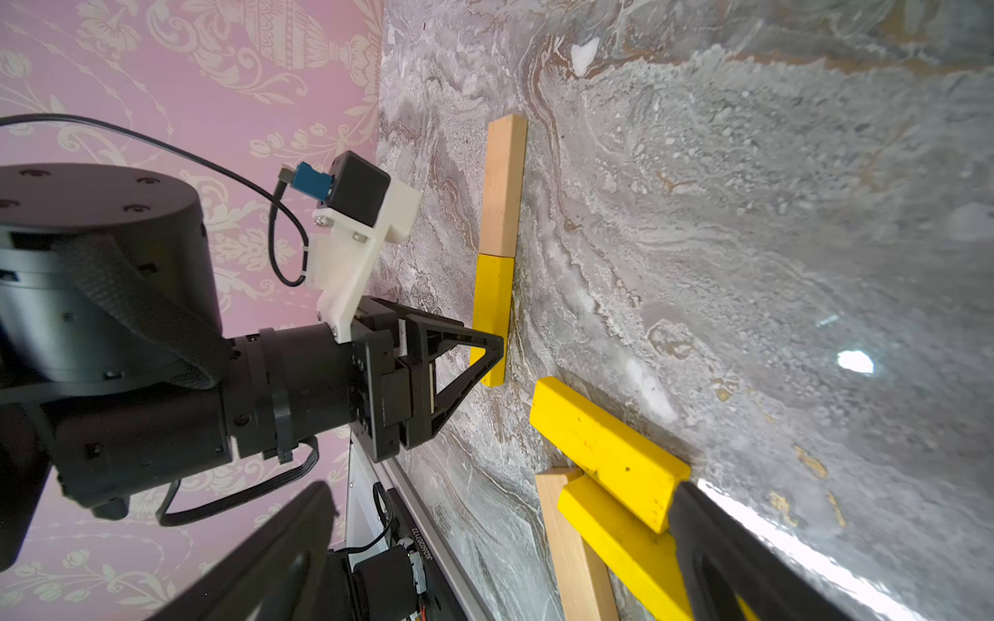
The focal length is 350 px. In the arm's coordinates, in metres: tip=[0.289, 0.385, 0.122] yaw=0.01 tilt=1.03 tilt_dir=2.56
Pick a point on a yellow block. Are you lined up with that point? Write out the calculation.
Yellow block: pixel (637, 471)
Where the gripper would land if lowered vertically: (690, 431)
Offset right in the image ≈ -0.018 m
Offset up in the image ≈ -0.019 m
Image right, in the arm's axes = (cos(yaw), sin(yaw)) = (cos(0.01), sin(0.01)) = (1.000, 0.010)
Image up, in the arm's axes = (-sin(yaw), cos(yaw)) = (-0.010, 1.000)
Move = offset right × image right + offset up × image up = -0.018 × (1.000, 0.010) + (-0.019) × (-0.010, 1.000) = (-0.018, -0.019) m
Target = tip + move = (0.289, 0.385) + (-0.018, -0.019) = (0.271, 0.366) m
Length of the move = √((-0.018)² + (-0.019)²) = 0.026 m
Lined up (within 0.02 m)? 0.026 ≥ 0.02, so no
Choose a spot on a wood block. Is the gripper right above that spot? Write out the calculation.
Wood block: pixel (637, 550)
Where the gripper would land if lowered vertically: (690, 431)
Offset right in the image ≈ -0.013 m
Offset up in the image ≈ -0.048 m
Image right, in the arm's axes = (cos(yaw), sin(yaw)) = (cos(0.01), sin(0.01)) = (1.000, 0.010)
Image up, in the arm's axes = (-sin(yaw), cos(yaw)) = (-0.010, 1.000)
Move = offset right × image right + offset up × image up = -0.013 × (1.000, 0.010) + (-0.048) × (-0.010, 1.000) = (-0.013, -0.048) m
Target = tip + move = (0.289, 0.385) + (-0.013, -0.048) = (0.276, 0.337) m
Length of the move = √((-0.013)² + (-0.048)²) = 0.050 m
Lined up (within 0.02 m)? 0.050 ≥ 0.02, so no
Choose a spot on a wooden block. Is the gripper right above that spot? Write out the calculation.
Wooden block: pixel (509, 130)
Where the gripper would land if lowered vertically: (690, 431)
Offset right in the image ≈ -0.106 m
Offset up in the image ≈ 0.166 m
Image right, in the arm's axes = (cos(yaw), sin(yaw)) = (cos(0.01), sin(0.01)) = (1.000, 0.010)
Image up, in the arm's axes = (-sin(yaw), cos(yaw)) = (-0.010, 1.000)
Move = offset right × image right + offset up × image up = -0.106 × (1.000, 0.010) + 0.166 × (-0.010, 1.000) = (-0.108, 0.165) m
Target = tip + move = (0.289, 0.385) + (-0.108, 0.165) = (0.181, 0.550) m
Length of the move = √((-0.108)² + 0.165²) = 0.197 m
Lined up (within 0.02 m)? 0.197 ≥ 0.02, so no
